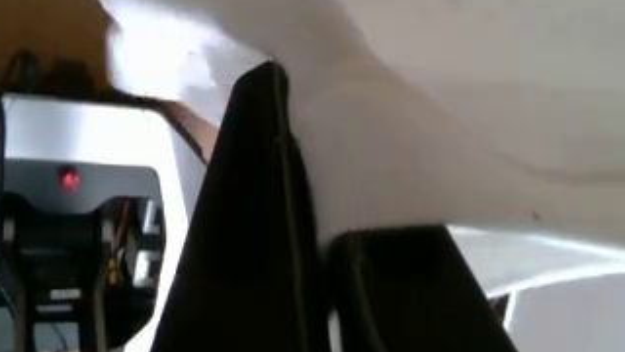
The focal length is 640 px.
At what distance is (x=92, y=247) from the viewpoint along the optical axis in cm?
104.2

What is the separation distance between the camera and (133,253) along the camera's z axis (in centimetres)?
112.8

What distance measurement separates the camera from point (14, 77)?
0.859 meters

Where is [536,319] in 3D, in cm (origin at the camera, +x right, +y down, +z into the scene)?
(54.2, 34.7, 167.4)

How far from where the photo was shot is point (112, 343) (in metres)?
1.116

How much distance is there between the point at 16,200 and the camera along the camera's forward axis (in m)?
0.950

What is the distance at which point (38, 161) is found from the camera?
0.910m

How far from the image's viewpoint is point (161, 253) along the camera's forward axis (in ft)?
3.649

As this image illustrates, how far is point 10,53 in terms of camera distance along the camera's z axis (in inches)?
41.40

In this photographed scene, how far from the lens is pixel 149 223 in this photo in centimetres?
110.2
